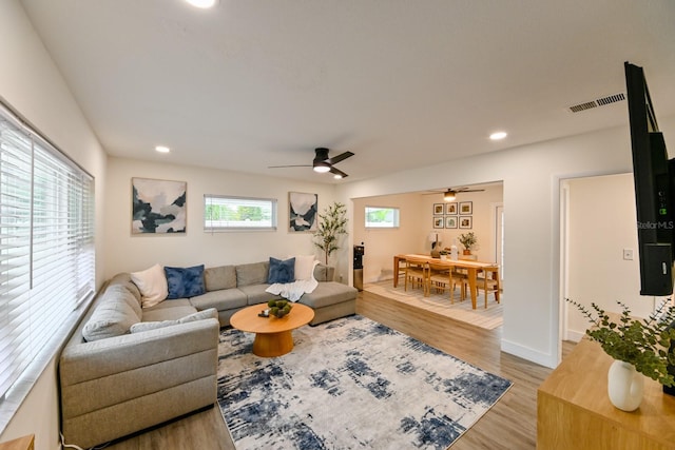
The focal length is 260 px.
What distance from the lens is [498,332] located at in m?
3.66

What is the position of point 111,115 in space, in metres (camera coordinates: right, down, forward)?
(-1.95, -0.94, 2.26)

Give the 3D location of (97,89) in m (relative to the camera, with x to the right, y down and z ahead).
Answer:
(-1.66, -0.94, 1.82)

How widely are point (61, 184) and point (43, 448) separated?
169cm

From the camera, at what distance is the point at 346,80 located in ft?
5.49

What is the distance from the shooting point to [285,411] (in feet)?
6.96

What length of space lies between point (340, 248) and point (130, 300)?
3847 millimetres

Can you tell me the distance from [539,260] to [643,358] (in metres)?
2.17

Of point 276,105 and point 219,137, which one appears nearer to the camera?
point 276,105

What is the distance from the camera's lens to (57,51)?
4.65 ft

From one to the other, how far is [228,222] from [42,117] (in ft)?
10.8

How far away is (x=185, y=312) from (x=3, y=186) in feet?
7.64

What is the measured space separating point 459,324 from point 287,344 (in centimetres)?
259

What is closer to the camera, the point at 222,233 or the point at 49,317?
the point at 49,317

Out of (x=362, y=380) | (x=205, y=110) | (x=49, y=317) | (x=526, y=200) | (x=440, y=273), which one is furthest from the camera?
(x=440, y=273)

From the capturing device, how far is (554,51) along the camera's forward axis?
1.36m

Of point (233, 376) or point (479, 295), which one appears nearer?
point (233, 376)

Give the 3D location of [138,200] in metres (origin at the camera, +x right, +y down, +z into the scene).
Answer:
(-2.90, -0.35, 3.83)

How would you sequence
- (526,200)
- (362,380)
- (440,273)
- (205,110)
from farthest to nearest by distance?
(440,273) > (526,200) > (362,380) > (205,110)

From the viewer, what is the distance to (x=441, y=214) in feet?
23.7

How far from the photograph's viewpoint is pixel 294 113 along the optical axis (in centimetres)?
217

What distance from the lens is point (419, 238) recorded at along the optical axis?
7668 mm

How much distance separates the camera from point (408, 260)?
18.9 ft
